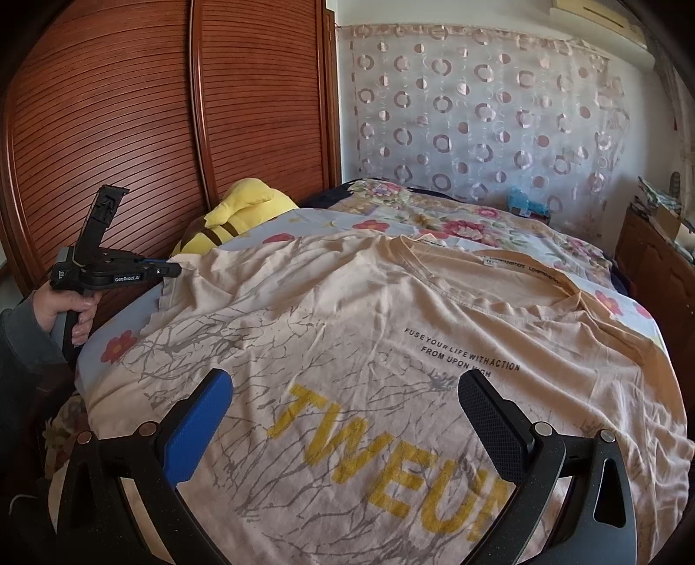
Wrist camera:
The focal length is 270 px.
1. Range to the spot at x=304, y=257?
31.8 centimeters
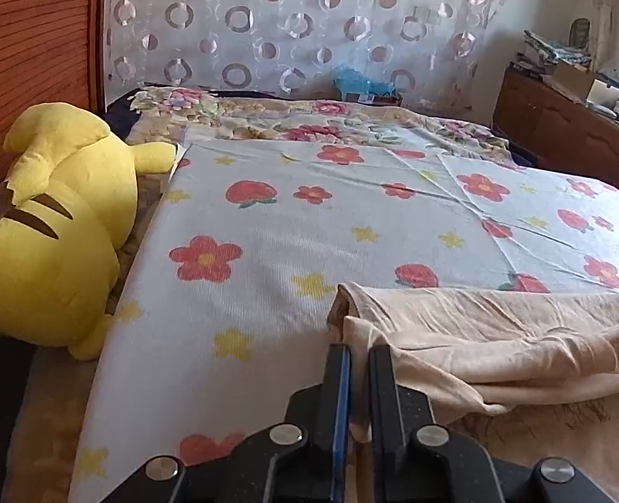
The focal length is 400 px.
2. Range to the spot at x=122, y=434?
17.1 centimeters
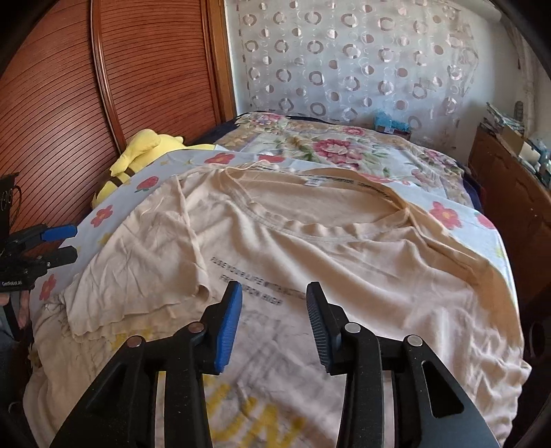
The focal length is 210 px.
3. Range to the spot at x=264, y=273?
17.9 centimeters
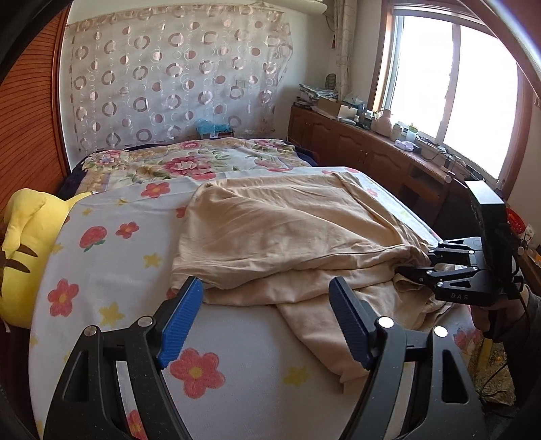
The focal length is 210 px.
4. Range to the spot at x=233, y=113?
181.8 centimeters
